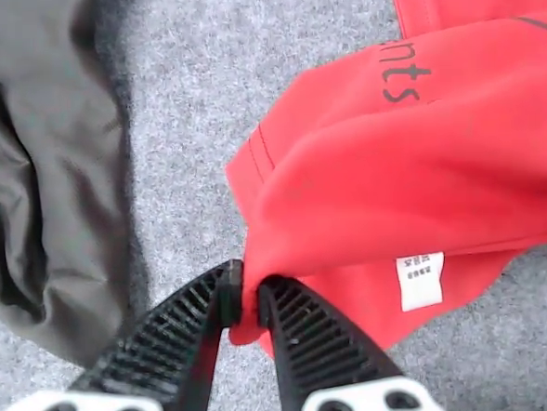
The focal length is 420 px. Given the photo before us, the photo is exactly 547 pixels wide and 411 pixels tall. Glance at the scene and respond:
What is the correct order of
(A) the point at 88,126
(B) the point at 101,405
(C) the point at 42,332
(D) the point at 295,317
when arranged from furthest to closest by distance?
(A) the point at 88,126, (C) the point at 42,332, (D) the point at 295,317, (B) the point at 101,405

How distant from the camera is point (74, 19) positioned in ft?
0.607

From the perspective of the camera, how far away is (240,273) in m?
0.124

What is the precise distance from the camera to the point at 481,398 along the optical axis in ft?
0.618

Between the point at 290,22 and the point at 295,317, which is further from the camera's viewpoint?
the point at 290,22

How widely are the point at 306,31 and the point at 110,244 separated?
5.31 inches

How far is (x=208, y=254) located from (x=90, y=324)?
0.060 m

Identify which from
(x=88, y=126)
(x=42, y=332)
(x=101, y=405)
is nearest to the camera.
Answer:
(x=101, y=405)

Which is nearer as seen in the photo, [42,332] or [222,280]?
[222,280]

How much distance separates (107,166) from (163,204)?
32 millimetres

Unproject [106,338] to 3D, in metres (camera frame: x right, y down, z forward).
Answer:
(-0.076, 0.060, 0.192)

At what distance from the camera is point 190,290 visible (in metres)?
0.114

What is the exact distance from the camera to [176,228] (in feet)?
0.679

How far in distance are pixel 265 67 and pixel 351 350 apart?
0.478ft

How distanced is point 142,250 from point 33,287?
0.052m

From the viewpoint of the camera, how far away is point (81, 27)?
18.7 cm

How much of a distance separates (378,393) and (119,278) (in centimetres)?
15.4

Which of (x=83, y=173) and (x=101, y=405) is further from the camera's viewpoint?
(x=83, y=173)

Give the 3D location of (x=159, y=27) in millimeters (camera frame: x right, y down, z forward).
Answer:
(-56, -87, 205)

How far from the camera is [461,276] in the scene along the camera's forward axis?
16.8 centimetres

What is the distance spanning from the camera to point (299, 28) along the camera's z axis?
0.639ft

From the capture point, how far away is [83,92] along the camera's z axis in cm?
19.7

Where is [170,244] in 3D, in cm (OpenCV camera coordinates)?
(-5.1, 1.9, 20.8)
